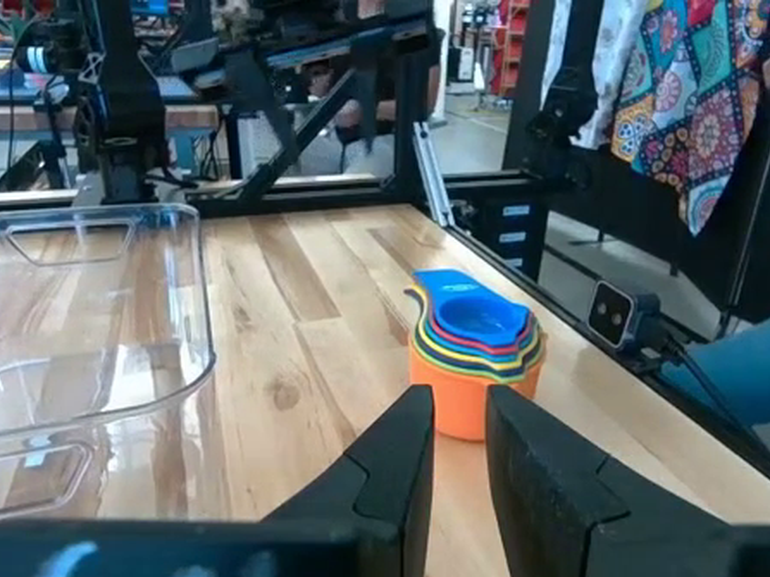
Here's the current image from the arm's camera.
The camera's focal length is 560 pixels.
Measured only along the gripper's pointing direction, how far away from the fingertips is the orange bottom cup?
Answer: around 19.0cm
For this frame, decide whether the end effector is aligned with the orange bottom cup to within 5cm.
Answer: no
